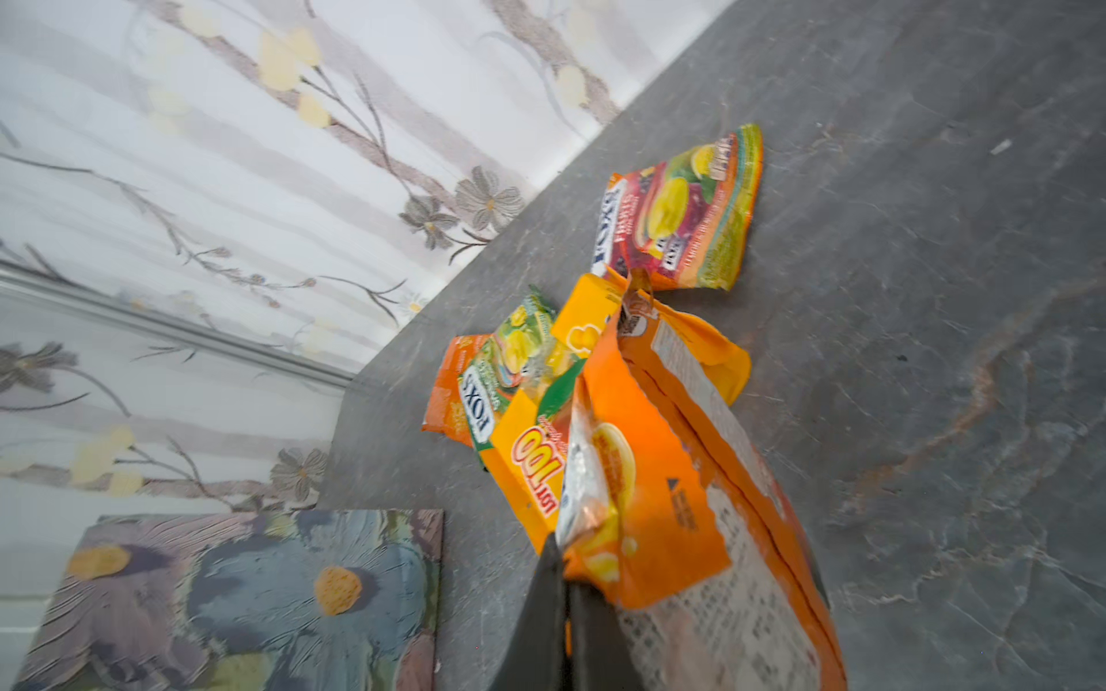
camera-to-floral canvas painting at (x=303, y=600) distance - 29.4 centimetres
